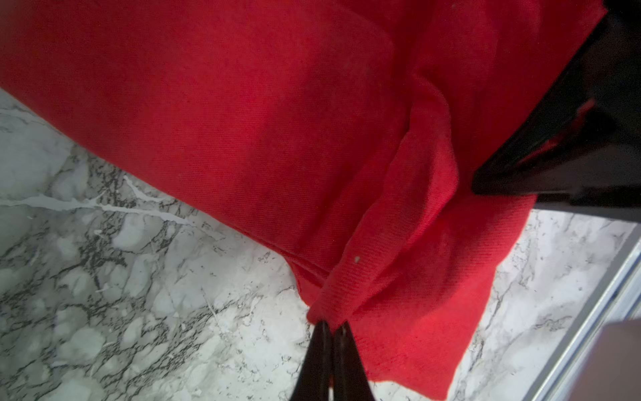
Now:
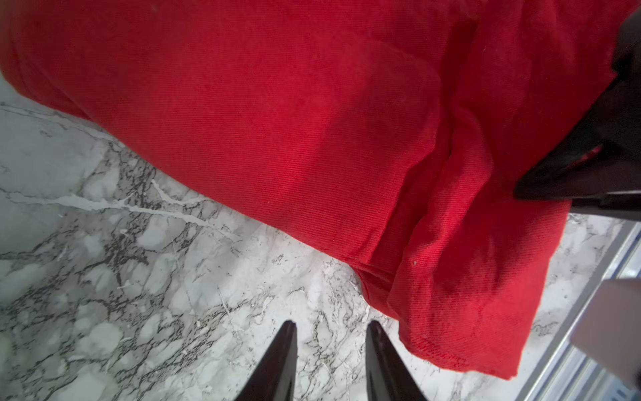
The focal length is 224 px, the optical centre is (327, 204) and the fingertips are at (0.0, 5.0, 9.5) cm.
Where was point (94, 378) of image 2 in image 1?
[79, 383]
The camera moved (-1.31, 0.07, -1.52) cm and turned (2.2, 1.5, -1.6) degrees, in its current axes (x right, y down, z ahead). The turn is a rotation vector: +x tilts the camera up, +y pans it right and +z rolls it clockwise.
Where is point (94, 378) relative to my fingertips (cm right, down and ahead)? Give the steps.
Match in image 1: (79, 383)
Lens distortion: small
Without the rotation = (79, 383) rotated by (-2.2, -1.5, 1.6) degrees = (52, 396)
Shift in x = 52 - 94 = -42 px
Pixels from centre = 52 - 327 = -275 px
Depth = (focal length * move right - pixels from centre * move ahead) / shift = (224 * (-1.31) - (-275) * (-1.52)) / (-42) = (-293.44 - 418) / (-42) = -711.44 / (-42) = 16.9 cm
Right of the camera ~ -17.7 cm
Down from the camera ~ 12.3 cm
From the fingertips = (right, down, depth) - fingertips = (-17.7, 12.3, 16.9) - (0.0, 5.0, 9.5) = (-17.7, 7.3, 7.4) cm
Would closing now pinch that exact spot? no
